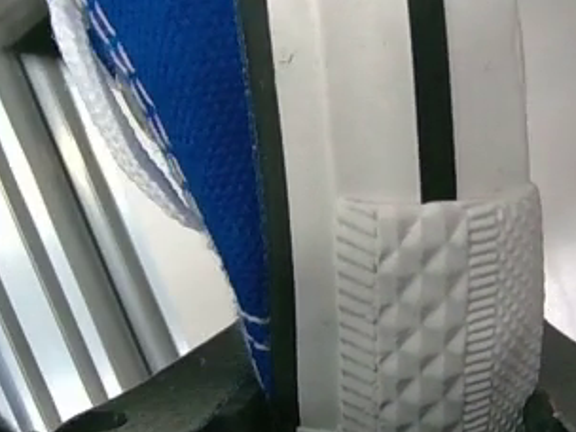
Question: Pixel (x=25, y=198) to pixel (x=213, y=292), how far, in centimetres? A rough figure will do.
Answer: 10

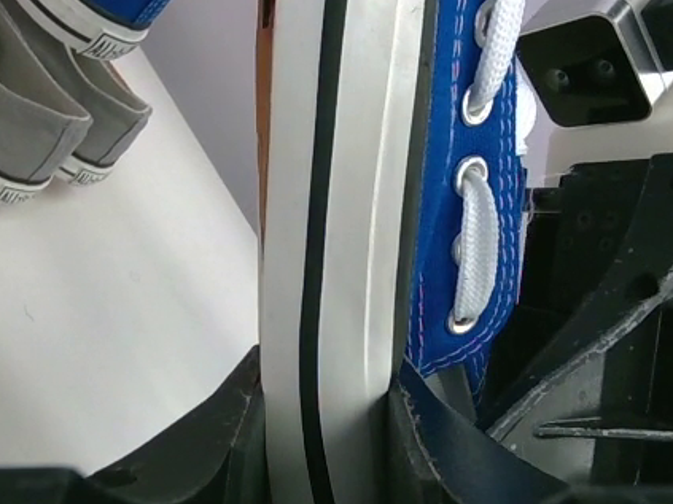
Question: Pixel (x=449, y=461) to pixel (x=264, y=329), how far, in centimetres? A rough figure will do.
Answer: 4

